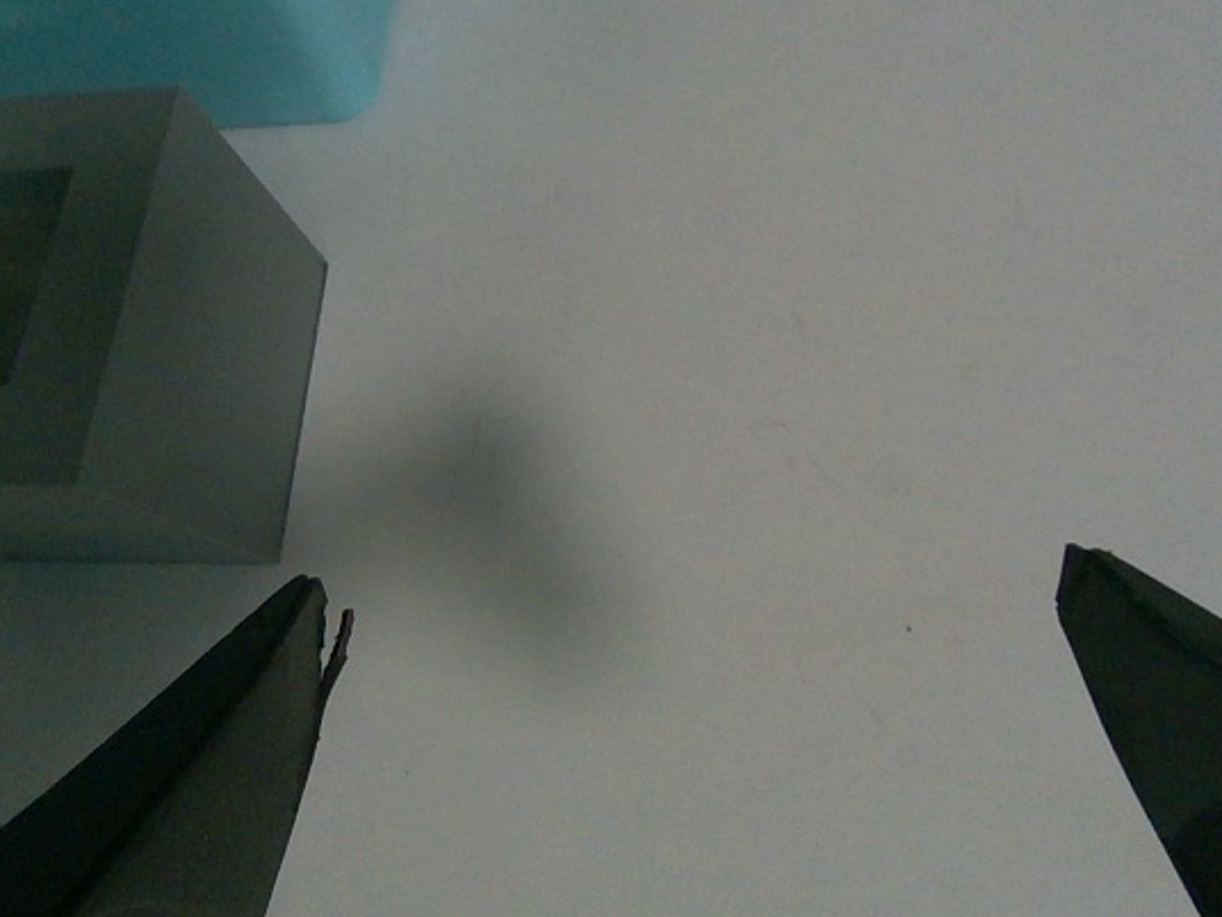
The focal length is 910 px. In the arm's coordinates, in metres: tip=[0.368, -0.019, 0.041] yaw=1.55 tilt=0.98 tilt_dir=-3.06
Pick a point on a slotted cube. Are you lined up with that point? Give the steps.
Slotted cube: pixel (69, 356)
Spot straight below the gripper: (693, 709)
Gap right in the image ≈ -0.116 m
Gap up in the image ≈ 0.057 m
Image right, in the arm's axes = (cos(yaw), sin(yaw)) = (cos(1.55), sin(1.55)) = (0.021, 1.000)
Image up, in the arm's axes = (-sin(yaw), cos(yaw)) = (-1.000, 0.021)
Move = gap right * image right + gap up * image up = -0.116 * (0.021, 1.000) + 0.057 * (-1.000, 0.021) = (-0.059, -0.115) m
New position = tip + move = (0.368, -0.019) + (-0.059, -0.115) = (0.309, -0.134) m
Distance to move = sqrt((-0.059)^2 + (-0.115)^2) = 0.129 m
Lined up (within 0.02 m)? 0.129 >= 0.02, so no
